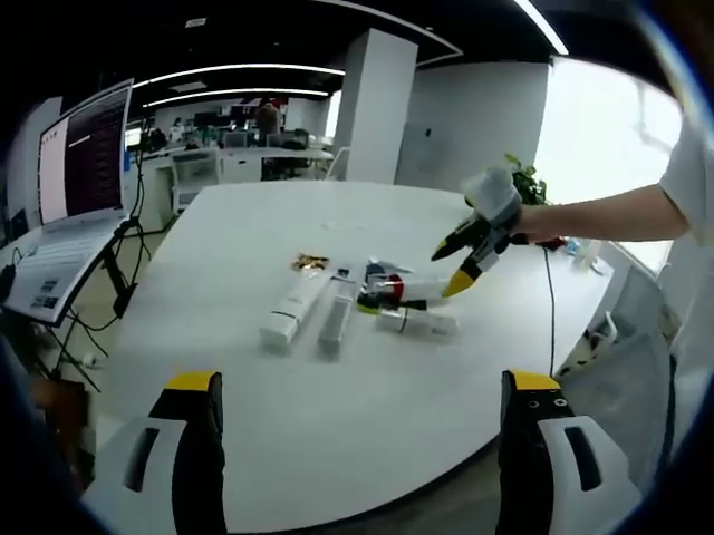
is the wide white worktop seen at 336,412 closer than 0.12 meters to the camera
Write 1 for yes and 0 for no. -> 0
Tell me the distance between the leafy plant seen at 524,178 and the wide white worktop seen at 336,412. No need to be exact. -> 1.2 meters
From this vantage point, how far off is the thick white pillar seen at 374,106? No need to be exact. -> 2.4 meters
